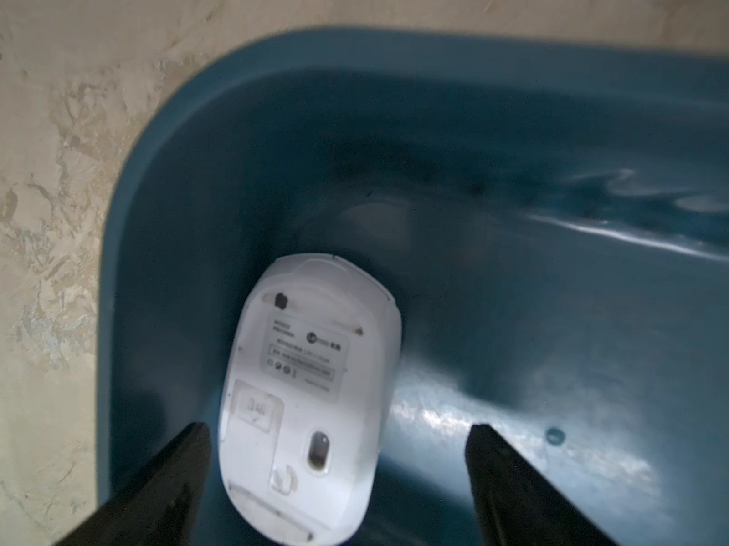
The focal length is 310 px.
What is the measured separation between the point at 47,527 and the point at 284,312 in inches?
10.54

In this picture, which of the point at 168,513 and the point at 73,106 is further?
the point at 73,106

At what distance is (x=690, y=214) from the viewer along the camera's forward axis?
81 millimetres

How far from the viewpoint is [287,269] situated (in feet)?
0.311

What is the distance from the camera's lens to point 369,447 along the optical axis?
0.091 metres

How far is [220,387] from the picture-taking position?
3.89 inches

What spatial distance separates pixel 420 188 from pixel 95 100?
0.143m

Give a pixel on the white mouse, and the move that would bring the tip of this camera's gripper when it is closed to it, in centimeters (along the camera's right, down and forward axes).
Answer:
[311,392], offset (-0.9, -1.5, -0.7)

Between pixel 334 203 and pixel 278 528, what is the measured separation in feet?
0.329

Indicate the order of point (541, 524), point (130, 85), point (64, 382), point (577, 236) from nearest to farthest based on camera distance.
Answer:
point (541, 524) < point (577, 236) < point (130, 85) < point (64, 382)

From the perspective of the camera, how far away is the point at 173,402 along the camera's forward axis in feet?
0.271

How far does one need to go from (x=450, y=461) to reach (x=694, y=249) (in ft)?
0.307

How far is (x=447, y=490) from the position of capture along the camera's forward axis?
0.119 meters

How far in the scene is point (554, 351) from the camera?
9.9cm

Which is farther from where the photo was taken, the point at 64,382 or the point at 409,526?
the point at 64,382

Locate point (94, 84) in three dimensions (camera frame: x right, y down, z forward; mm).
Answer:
(-116, -76, 121)

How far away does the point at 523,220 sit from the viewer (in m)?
0.094

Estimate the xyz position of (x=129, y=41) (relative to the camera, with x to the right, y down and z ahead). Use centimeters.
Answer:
(-9.4, -8.7, 11.3)

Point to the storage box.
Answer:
(581, 142)
